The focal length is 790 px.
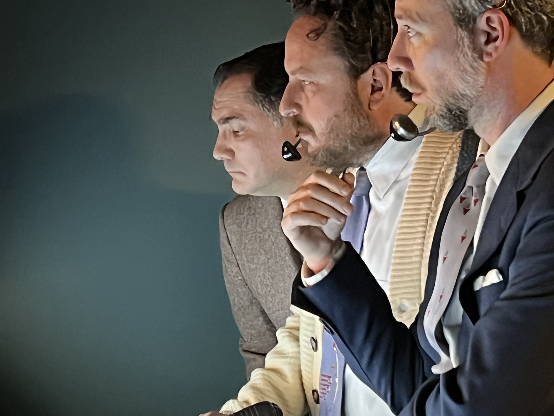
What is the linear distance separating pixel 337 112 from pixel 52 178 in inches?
25.5

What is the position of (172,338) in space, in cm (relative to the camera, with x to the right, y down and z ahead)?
(-24, 30, 180)

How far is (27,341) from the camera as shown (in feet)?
5.55

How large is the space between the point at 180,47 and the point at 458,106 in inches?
35.6

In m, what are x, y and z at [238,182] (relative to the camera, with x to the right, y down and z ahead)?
(-0.08, -0.06, 1.70)

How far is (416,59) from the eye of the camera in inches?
39.8

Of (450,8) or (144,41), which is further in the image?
(144,41)

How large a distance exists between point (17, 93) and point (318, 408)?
897 mm

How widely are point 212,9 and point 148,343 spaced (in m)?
0.76

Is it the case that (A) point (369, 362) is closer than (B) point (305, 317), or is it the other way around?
(A) point (369, 362)

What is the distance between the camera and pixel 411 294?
117 cm

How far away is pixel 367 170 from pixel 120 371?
0.78 meters

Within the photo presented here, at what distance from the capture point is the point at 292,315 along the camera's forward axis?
160 cm

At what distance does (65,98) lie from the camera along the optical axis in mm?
1679

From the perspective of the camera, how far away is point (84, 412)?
175 centimetres

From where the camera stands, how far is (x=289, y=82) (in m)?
1.58

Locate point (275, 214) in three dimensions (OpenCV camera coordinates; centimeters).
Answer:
(0, 1, 172)

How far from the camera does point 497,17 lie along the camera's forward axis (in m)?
0.92

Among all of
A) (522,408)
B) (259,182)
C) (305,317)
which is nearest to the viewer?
(522,408)

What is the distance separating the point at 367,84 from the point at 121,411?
92cm

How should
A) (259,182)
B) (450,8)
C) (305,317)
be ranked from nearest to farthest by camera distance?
1. (450,8)
2. (305,317)
3. (259,182)

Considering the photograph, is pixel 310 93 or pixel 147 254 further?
pixel 147 254

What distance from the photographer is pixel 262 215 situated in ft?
5.68
